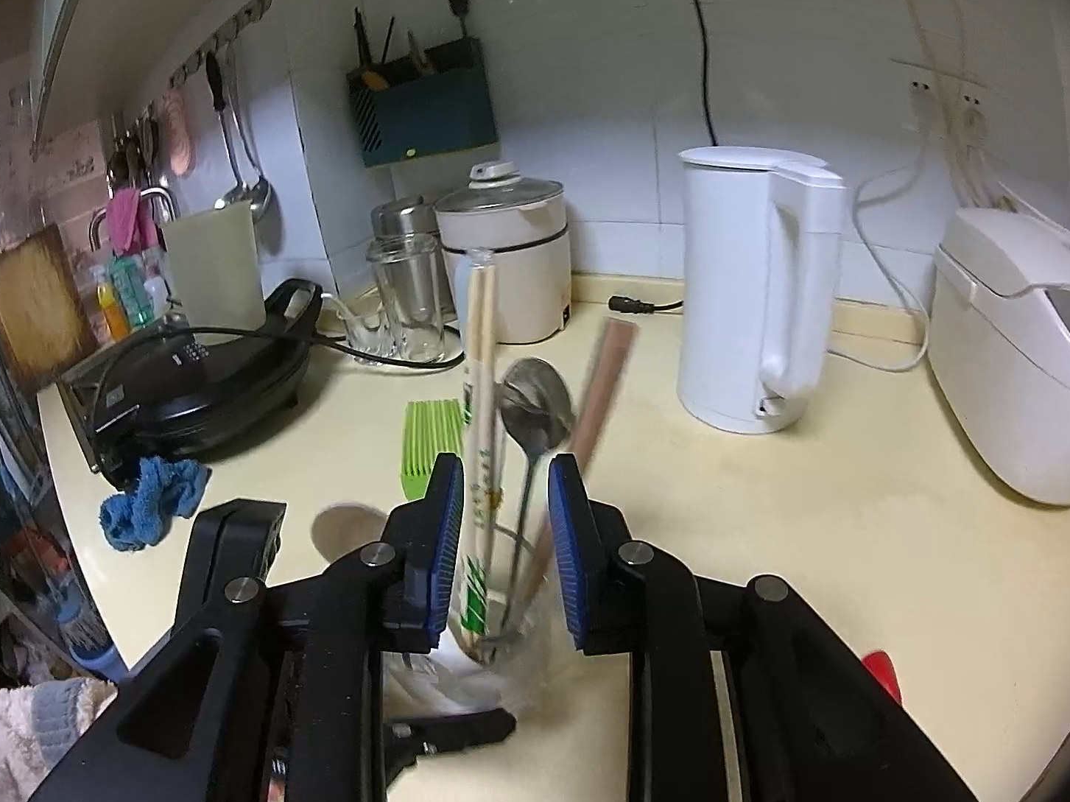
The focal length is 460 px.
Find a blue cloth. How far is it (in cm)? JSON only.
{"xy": [137, 518], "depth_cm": 31.4}
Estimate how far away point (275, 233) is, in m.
0.687
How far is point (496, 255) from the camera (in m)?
0.515
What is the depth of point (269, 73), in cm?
53.0
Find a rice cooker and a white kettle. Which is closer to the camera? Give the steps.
Rice cooker: at (509, 215), depth ~ 49.3 cm
White kettle: at (763, 215), depth ~ 27.9 cm
Depths: 27.9 < 49.3
Closer to the camera: white kettle
